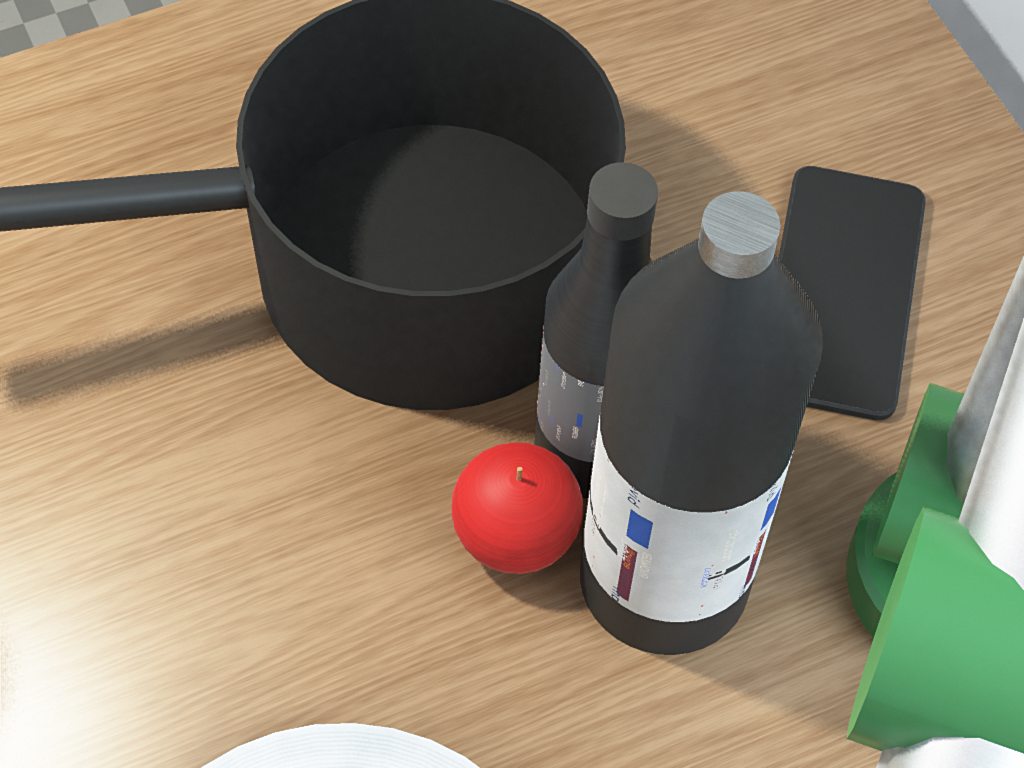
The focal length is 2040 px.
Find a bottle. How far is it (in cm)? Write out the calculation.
Location: (696, 431)
Endpoints: (601, 409), (796, 436)
Size in pixels = sqrt((796 - 601)^2 + (436 - 409)^2) = 197 px
Real size: about 8.5 cm
Distance from the camera = focal length * real size / size in pixels = 2040 * 8.5 / 197 = 88.0 cm
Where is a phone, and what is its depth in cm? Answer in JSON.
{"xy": [855, 281], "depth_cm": 113.7}
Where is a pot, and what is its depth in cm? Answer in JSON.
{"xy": [398, 192], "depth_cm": 116.4}
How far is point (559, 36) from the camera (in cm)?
108.8
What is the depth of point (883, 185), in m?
1.172
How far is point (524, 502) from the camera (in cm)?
100.1
